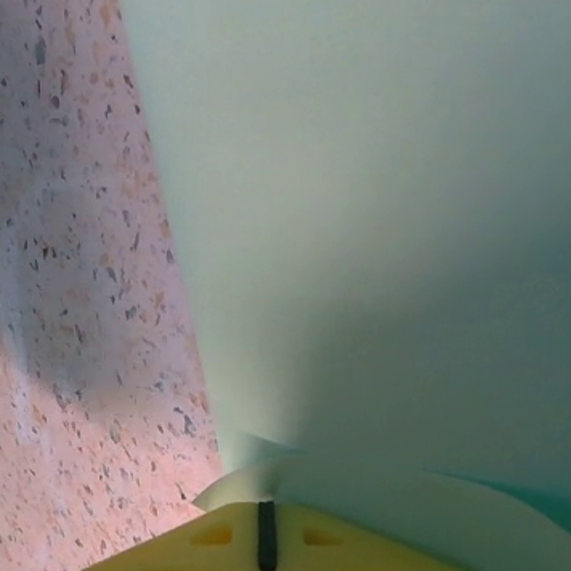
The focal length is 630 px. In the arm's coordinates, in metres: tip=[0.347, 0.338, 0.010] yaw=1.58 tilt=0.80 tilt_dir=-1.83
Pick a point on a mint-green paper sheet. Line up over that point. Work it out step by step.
Mint-green paper sheet: pixel (462, 146)
Spot straight below the gripper: (280, 531)
Offset right in the image ≈ 0.027 m
Offset up in the image ≈ 0.057 m
Image right, in the arm's axes = (cos(yaw), sin(yaw)) = (cos(1.58), sin(1.58)) = (-0.009, 1.000)
Image up, in the arm's axes = (-sin(yaw), cos(yaw)) = (-1.000, -0.009)
Move = offset right × image right + offset up × image up = 0.027 × (-0.009, 1.000) + 0.057 × (-1.000, -0.009) = (-0.057, 0.026) m
New position = tip + move = (0.347, 0.338) + (-0.057, 0.026) = (0.290, 0.364) m
Length of the move = √((-0.057)² + 0.026²) = 0.063 m
Lined up to begin with (within 0.02 m)? 0.063 ≥ 0.02, so no
